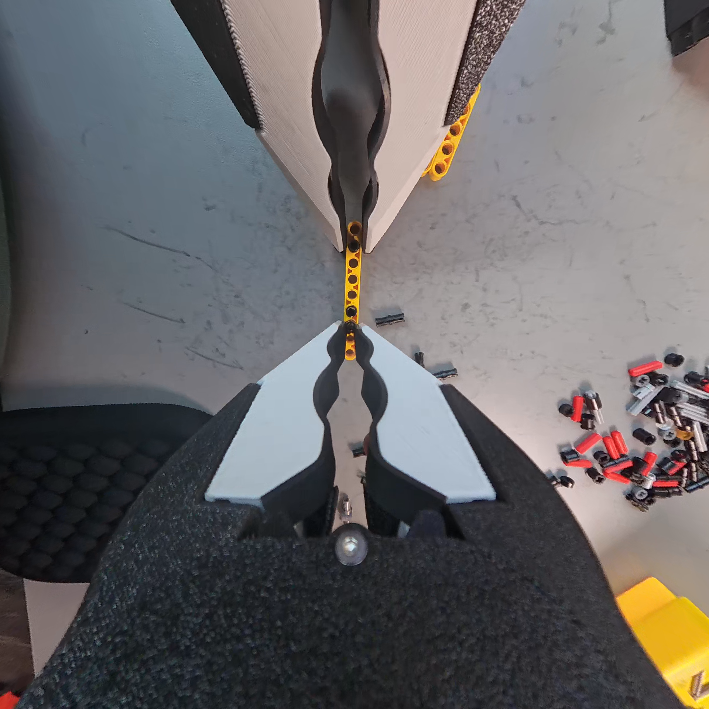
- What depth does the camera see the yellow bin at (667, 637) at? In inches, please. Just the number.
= 7.3
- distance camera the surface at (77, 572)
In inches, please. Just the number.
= 7.8
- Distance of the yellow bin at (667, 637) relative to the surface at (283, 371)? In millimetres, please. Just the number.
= 289
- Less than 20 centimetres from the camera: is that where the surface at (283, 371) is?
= yes
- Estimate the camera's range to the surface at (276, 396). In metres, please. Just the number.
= 0.090
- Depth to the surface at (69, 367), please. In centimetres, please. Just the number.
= 17.7
